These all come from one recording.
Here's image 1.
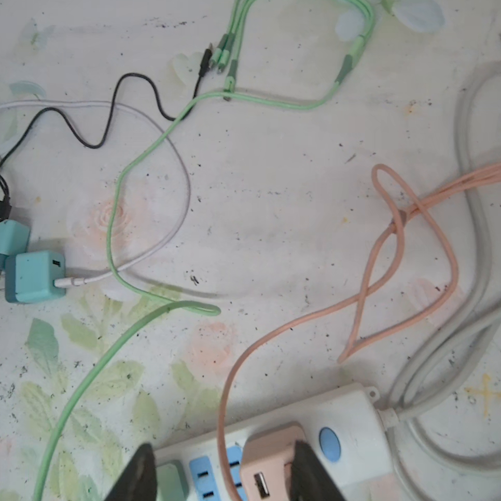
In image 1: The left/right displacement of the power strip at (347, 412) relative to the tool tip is 8.6cm to the right.
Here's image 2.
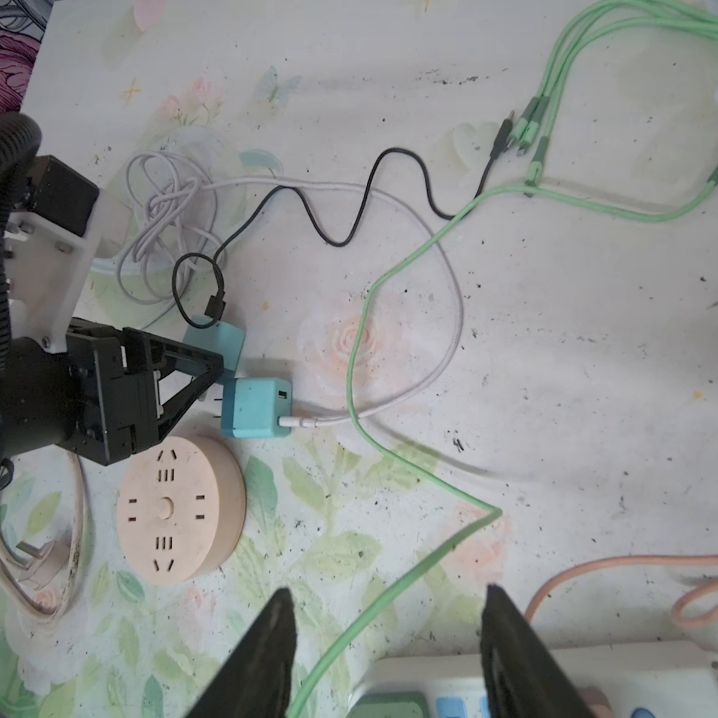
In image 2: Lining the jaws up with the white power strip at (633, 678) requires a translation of 11.8cm to the right and 11.6cm down.
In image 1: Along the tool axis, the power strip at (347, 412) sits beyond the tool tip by 10.3cm.
